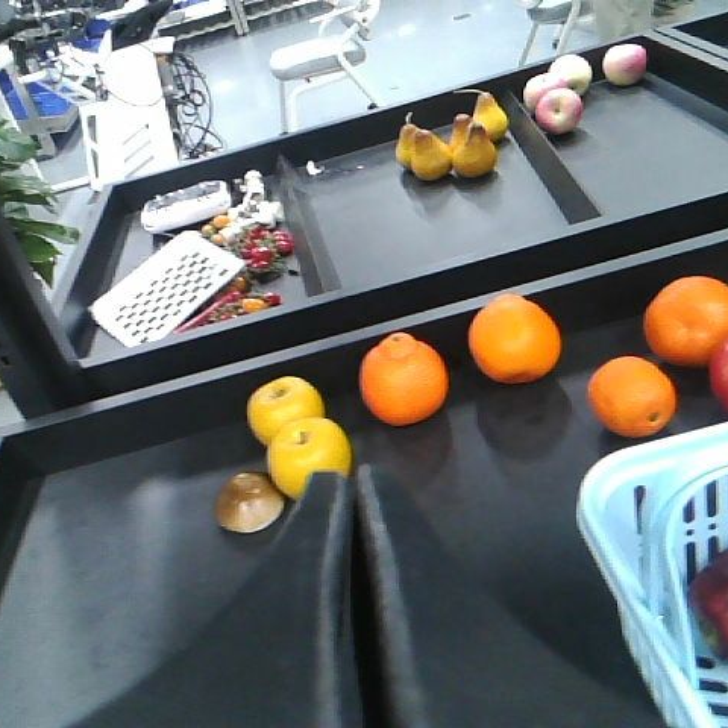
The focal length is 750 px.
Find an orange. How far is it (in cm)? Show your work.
Pixel: (695, 311)
Opposite edges: (657, 355), (725, 284)
Size in the image = sqrt((725 - 657)^2 + (355 - 284)^2) = 98 px
Real size ≈ 9.3 cm
Depth = focal length * real size / size in the image = 750 * 9.3 / 98 = 71.2 cm
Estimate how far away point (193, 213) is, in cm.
135.8
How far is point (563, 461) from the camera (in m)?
0.709
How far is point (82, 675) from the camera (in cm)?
63.4
